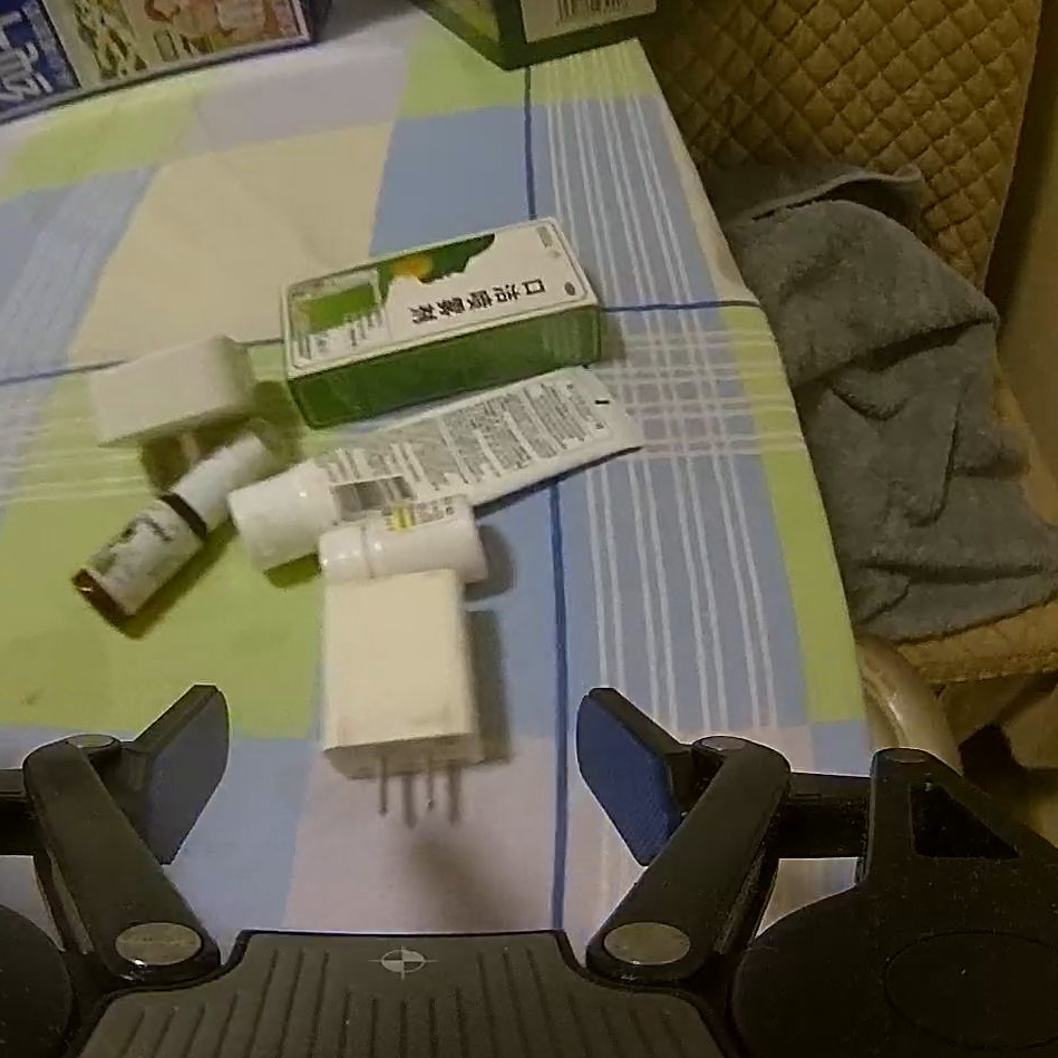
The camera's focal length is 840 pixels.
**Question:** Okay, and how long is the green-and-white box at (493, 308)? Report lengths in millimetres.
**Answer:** 115 mm

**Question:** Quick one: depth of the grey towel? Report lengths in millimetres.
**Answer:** 553 mm

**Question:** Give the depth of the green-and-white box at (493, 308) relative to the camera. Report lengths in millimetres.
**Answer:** 292 mm

